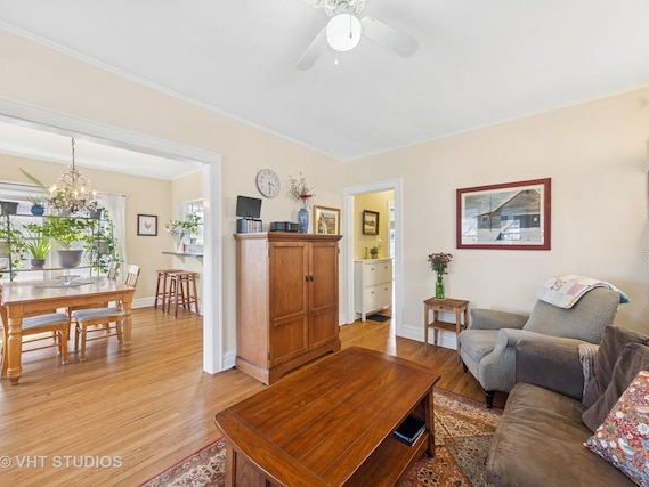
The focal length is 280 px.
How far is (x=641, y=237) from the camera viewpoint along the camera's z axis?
2294 millimetres

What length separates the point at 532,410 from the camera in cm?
138

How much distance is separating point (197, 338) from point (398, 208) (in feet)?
10.4

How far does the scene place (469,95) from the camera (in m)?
2.46

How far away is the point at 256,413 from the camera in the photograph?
52.5 inches

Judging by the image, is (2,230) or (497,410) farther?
(2,230)

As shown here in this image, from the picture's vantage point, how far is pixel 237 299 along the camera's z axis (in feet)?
9.50

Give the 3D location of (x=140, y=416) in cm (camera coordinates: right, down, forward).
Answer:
(-134, 127, 204)

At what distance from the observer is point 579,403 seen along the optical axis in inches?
57.6

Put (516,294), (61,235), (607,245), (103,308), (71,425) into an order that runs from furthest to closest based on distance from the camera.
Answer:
(61,235)
(103,308)
(516,294)
(607,245)
(71,425)

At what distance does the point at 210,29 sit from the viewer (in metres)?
1.72

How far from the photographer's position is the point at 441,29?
1698 mm

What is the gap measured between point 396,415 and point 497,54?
2386mm

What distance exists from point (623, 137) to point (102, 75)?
4.23m

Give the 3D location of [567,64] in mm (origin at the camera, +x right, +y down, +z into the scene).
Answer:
(1789, -1318, 2042)

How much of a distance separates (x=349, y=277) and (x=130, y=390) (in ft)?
9.55

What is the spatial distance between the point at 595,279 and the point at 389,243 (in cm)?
354

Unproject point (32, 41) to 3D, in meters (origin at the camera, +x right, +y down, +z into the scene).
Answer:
(-1.88, -1.30, 1.80)

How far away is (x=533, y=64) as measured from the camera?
2045 mm

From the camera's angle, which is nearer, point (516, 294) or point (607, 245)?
point (607, 245)

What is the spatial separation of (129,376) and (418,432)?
2.61 metres

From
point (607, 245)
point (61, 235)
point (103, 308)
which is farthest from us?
point (61, 235)

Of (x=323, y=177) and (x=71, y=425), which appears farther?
(x=323, y=177)
